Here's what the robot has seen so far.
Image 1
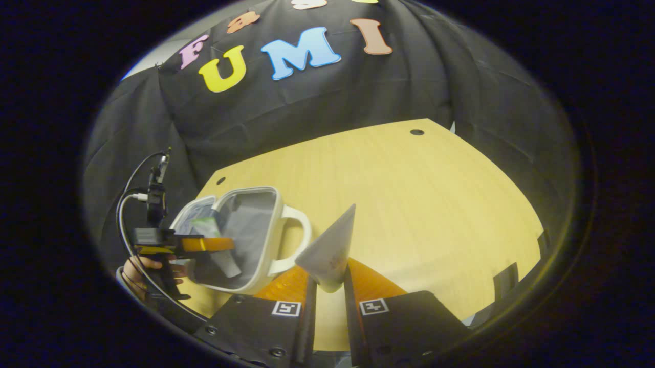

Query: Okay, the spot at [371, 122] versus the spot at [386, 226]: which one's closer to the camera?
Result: The spot at [386, 226]
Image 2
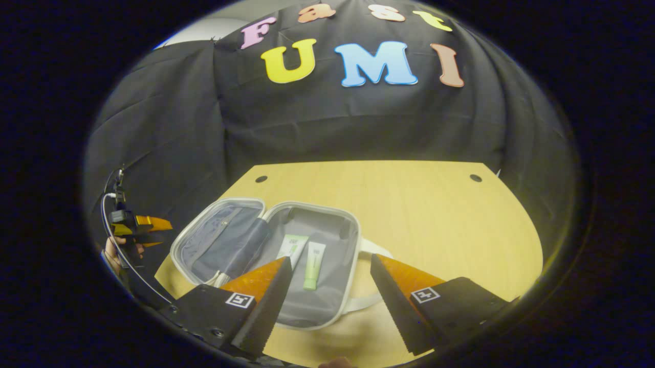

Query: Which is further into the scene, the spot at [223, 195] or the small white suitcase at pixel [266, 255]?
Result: The spot at [223, 195]
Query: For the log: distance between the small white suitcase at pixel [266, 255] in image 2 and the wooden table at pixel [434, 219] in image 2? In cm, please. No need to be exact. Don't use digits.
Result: Forty centimetres
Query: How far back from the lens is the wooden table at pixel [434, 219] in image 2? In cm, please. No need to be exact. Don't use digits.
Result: Thirty-four centimetres
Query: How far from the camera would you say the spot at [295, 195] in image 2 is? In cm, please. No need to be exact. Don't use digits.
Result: Fifty-one centimetres
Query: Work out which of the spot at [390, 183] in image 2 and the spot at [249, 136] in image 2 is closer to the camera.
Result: The spot at [390, 183] in image 2
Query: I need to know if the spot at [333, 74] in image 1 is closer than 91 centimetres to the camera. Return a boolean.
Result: True
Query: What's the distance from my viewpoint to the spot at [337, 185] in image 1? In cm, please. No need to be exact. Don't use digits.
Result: Forty-two centimetres
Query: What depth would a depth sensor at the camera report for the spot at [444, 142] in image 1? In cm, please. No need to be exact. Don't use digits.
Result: Forty-five centimetres
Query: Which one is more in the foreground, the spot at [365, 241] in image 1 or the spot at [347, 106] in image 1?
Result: The spot at [365, 241] in image 1
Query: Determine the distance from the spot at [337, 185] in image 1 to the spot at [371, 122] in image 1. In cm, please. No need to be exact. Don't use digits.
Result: Fifty-one centimetres
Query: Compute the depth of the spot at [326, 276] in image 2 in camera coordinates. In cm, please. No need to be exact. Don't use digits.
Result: Twenty-six centimetres
